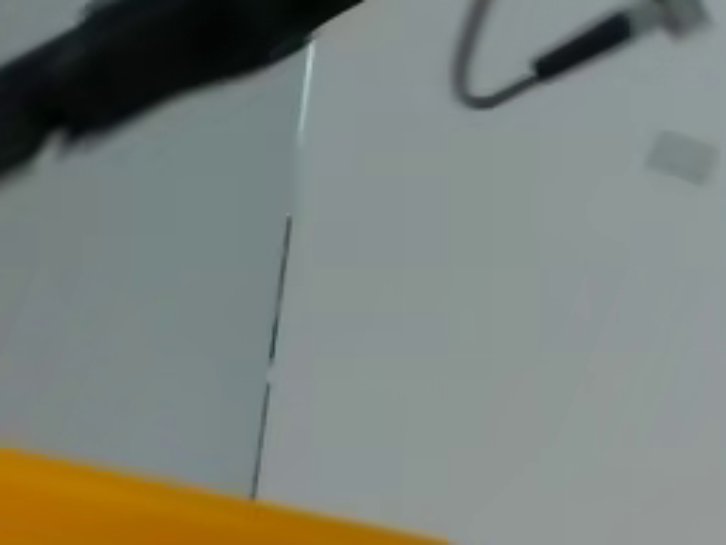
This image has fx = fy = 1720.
In the depth comparison of point (151, 126) and point (341, 276), the closer one is point (151, 126).
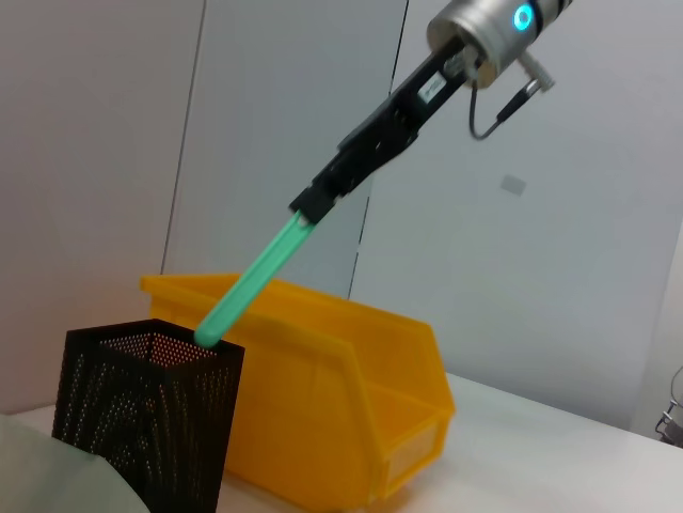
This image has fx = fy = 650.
In the depth comparison of point (601, 190) and point (137, 55), the closer one is point (137, 55).
